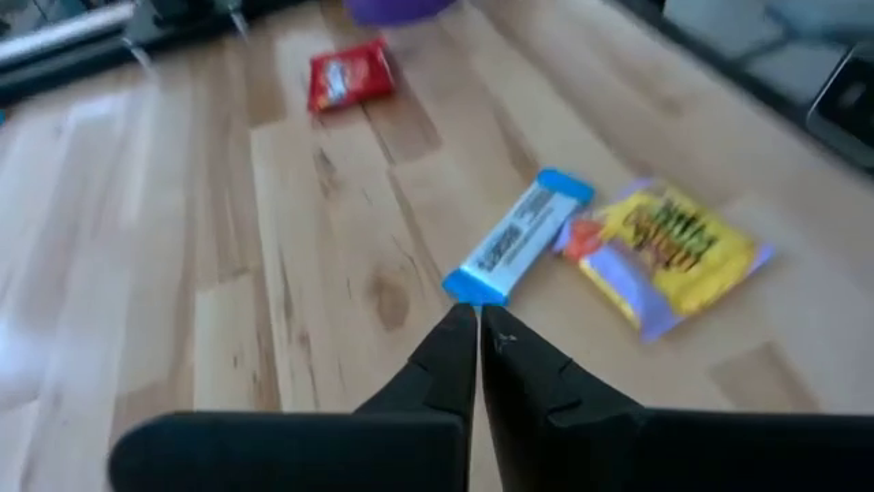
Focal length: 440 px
(1) How far off is the yellow packet from whoever took this picture? Use cm. Roughly is fine. Write numbers in words.
Solution: Twenty-one centimetres.
(2) What width must the gripper clear to close on the yellow packet? Use cm. Roughly is fine. Write numbers in words.
Solution: Six centimetres.
(3) Estimate the distance that separates the slim blue-and-white candy bar near x=481, y=282 and the yellow packet near x=660, y=253. Use cm. Roughly is fine. Write numbers in words.
Solution: Eight centimetres.
(4) Tell me the distance from the viewpoint to the slim blue-and-white candy bar. Use cm. Roughly is fine. Write numbers in words.
Solution: Twenty-two centimetres.
